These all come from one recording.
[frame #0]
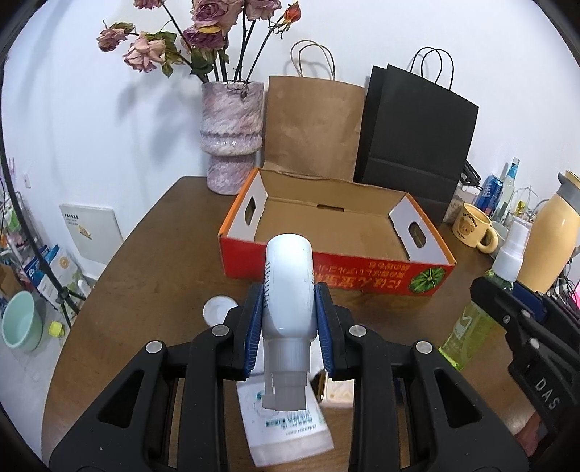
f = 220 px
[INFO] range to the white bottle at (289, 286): 11 cm
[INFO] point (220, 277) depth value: 29 cm
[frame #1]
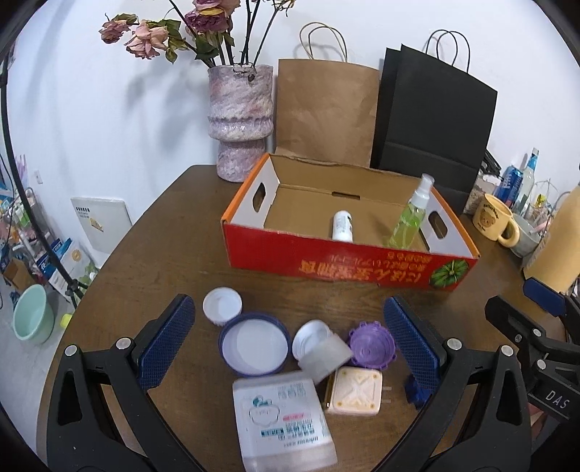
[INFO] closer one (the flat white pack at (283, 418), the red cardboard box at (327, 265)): The flat white pack
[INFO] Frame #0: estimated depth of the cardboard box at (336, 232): 40 cm
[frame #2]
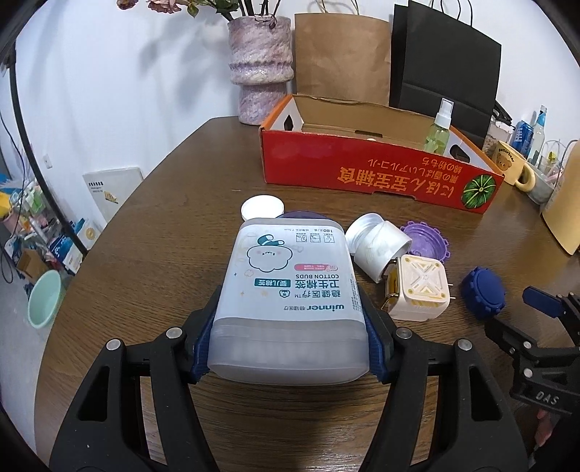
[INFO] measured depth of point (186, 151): 35 cm
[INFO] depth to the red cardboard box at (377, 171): 23 cm
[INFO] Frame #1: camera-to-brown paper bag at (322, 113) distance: 39 cm
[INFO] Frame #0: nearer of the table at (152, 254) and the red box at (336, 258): The red box
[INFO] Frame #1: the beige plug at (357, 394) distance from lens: 13 cm
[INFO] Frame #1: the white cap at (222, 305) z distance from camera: 21 cm
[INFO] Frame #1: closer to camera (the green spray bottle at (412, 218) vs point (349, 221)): The green spray bottle at (412, 218)
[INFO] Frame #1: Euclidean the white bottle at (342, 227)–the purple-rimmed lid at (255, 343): 19 cm
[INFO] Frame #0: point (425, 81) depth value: 31 cm
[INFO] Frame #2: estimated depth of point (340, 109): 38 cm
